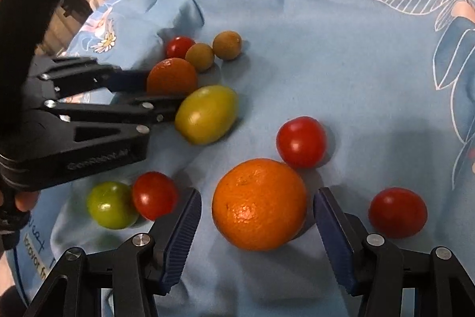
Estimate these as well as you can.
Question: If the robot grabbed the yellow-green fruit at (208, 113) when it meant to grab the small smooth green round fruit at (110, 207), did it err to the left or right?
Answer: right

Question: Which arrow key, right or left, moves a cursor on this image from the yellow-green fruit at (208, 113) toward the small smooth green round fruit at (110, 207)?
Answer: left

